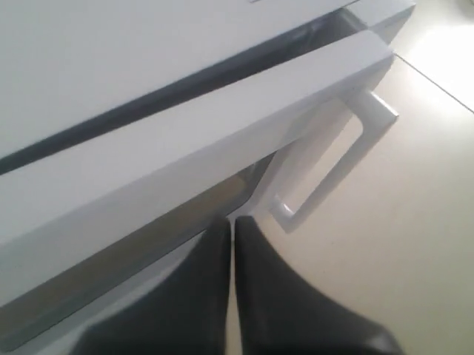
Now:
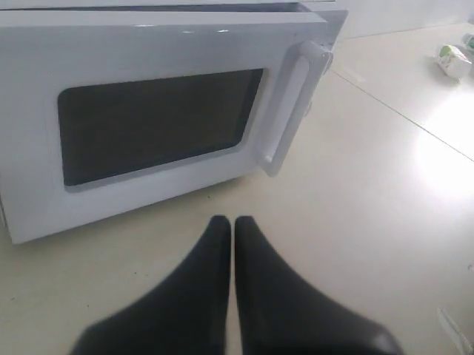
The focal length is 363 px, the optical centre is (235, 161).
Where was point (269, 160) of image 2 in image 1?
[290, 214]
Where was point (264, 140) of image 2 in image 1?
[281, 191]
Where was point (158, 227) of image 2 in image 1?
hidden
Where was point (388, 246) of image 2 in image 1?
[433, 297]
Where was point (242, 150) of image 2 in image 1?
[252, 204]
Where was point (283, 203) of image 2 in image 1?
[305, 254]
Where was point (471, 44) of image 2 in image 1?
out of view
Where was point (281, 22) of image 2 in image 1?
[329, 86]
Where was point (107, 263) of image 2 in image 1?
out of view
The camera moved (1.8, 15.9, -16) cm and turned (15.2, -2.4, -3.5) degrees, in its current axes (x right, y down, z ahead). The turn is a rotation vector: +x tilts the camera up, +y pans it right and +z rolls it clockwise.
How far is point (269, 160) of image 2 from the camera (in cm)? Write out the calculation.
Match in image 1: (290, 214)
Lens distortion: small
With the camera's turn undone = (290, 214) rotated by (-15.2, 2.4, 3.5) degrees = (304, 324)
Parallax in y = 324 - 160 = 164 px
Pixels from centre = 324 - 161 = 163 px
Depth = (focal length * move down - pixels from centre * move ahead) / parallax = (363 * 15.9 - 163 * (-16)) / 164 = (5771.7 - (-2608)) / 164 = 8379.7 / 164 = 51.1 cm
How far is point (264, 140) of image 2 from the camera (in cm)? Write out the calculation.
Match in image 1: (281, 191)
Lens distortion: small
With the camera's turn undone = (281, 191) rotated by (-15.2, 2.4, 3.5) degrees = (295, 297)
Parallax in y = 297 - 140 = 157 px
Pixels from centre = 297 - 161 = 136 px
Depth = (focal length * move down - pixels from centre * move ahead) / parallax = (363 * 15.9 - 136 * (-16)) / 157 = (5771.7 - (-2176)) / 157 = 7947.7 / 157 = 50.6 cm
